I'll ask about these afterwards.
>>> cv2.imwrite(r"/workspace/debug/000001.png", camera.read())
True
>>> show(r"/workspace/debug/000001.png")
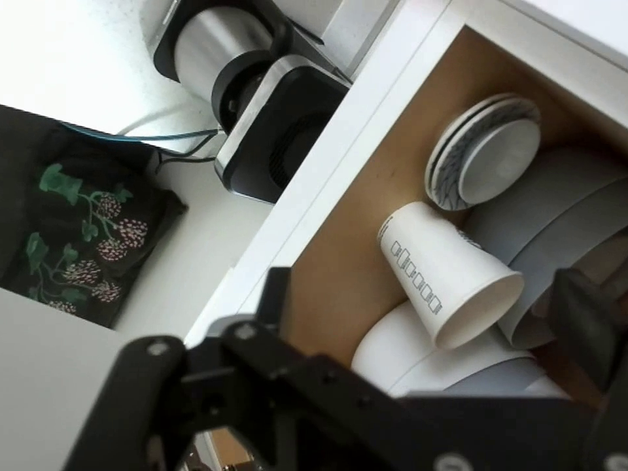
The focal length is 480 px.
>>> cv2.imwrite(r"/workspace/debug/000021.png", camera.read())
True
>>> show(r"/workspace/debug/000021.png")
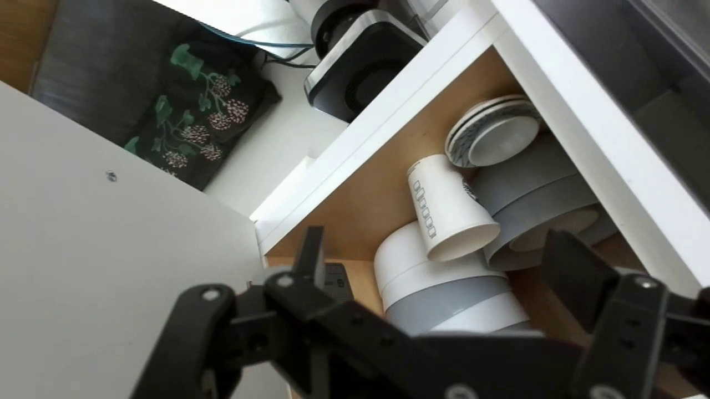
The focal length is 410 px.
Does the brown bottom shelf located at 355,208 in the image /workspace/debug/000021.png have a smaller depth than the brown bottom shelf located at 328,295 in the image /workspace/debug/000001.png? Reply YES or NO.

NO

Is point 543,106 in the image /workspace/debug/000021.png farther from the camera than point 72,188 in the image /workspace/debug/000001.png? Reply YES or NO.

NO

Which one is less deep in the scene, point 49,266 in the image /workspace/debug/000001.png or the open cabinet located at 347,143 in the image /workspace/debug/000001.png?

the open cabinet located at 347,143 in the image /workspace/debug/000001.png

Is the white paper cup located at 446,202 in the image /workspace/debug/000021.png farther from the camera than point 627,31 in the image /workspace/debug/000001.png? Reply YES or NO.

YES

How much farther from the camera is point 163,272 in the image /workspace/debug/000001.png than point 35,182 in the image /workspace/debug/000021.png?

92.0 cm

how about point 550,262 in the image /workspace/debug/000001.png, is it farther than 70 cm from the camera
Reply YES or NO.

NO

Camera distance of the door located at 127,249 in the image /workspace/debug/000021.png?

31.4 cm

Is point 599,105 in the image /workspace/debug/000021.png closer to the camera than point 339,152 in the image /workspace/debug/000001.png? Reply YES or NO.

YES

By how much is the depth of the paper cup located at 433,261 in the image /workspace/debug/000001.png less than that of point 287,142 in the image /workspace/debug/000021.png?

82.6 cm

